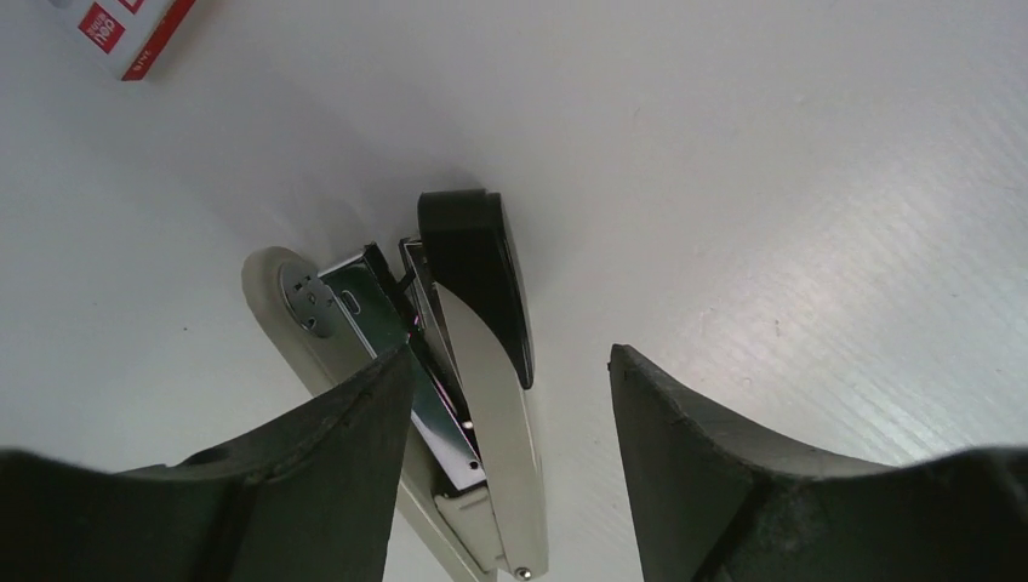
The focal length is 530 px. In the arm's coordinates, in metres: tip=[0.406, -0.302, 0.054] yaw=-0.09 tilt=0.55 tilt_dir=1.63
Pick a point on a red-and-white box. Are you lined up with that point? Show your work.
Red-and-white box: pixel (123, 29)
Where the gripper would land: (515, 337)
Gap right in the picture ≈ -0.115 m
Gap up in the picture ≈ 0.089 m
Picture right, in the arm's axes = (cos(yaw), sin(yaw)) = (cos(-0.09), sin(-0.09)) = (0.996, -0.090)
Picture up, in the arm's axes = (-sin(yaw), cos(yaw)) = (0.090, 0.996)
Move = gap right × picture right + gap up × picture up = -0.115 × (0.996, -0.090) + 0.089 × (0.090, 0.996) = (-0.107, 0.099) m
Target = tip + move = (0.406, -0.302) + (-0.107, 0.099) = (0.299, -0.203) m
Distance to move = √((-0.107)² + 0.099²) = 0.146 m
Lined up (within 0.02 m)? 0.146 ≥ 0.02, so no
